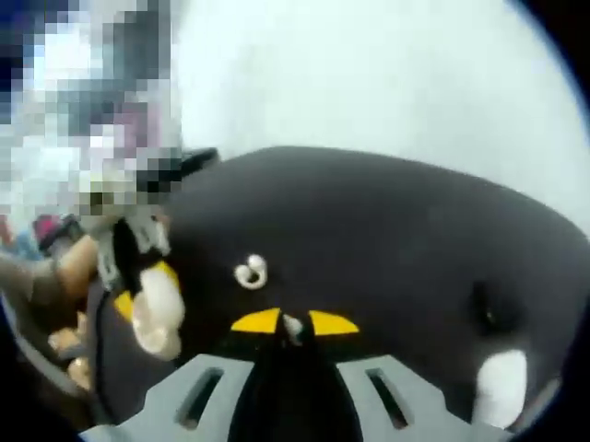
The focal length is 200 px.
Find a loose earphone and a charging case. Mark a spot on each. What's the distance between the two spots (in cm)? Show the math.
Loose earphone: pixel (250, 272), depth ≈ 16.4 cm
Charging case: pixel (156, 313), depth ≈ 9.0 cm
Offset across the image ≈ 5.0 cm
Depth offset = 16.4 - 9.0 = 7.4 cm
Distance = √(offset across the image² + depth offset²) = √(5.0² + 7.4²) = 8.9 cm
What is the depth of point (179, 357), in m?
0.100
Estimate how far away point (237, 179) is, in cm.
43.8
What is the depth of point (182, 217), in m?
0.304
